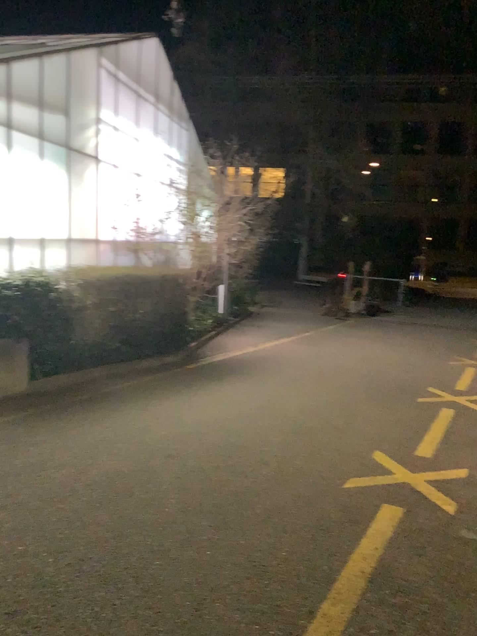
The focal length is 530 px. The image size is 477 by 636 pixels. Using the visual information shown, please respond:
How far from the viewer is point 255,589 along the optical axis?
2.77 m

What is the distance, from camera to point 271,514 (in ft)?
11.7

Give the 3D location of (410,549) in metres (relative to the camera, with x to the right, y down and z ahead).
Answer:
(1.05, 1.44, 3.20)

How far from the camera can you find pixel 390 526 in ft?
11.3

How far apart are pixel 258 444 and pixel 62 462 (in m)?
1.71

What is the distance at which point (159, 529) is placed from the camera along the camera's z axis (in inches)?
131

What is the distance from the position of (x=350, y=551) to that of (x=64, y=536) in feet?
5.64

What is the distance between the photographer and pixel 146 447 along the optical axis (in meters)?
4.70

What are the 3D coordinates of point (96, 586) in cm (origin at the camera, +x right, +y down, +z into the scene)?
(-73, 142, 273)

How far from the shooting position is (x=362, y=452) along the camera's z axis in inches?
184

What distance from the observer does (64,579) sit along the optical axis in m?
2.78

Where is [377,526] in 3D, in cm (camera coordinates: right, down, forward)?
(91, 141, 344)

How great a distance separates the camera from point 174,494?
3828mm

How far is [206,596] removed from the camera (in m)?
2.69
